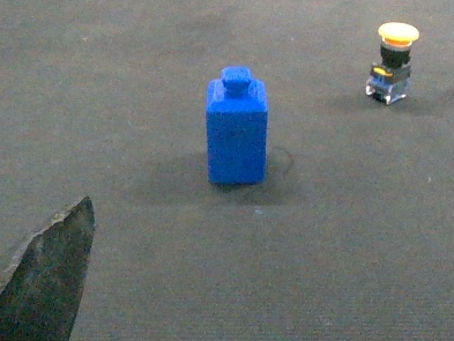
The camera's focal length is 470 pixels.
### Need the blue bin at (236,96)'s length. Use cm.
9.4

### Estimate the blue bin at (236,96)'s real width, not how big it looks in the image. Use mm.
44

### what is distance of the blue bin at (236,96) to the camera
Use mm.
352

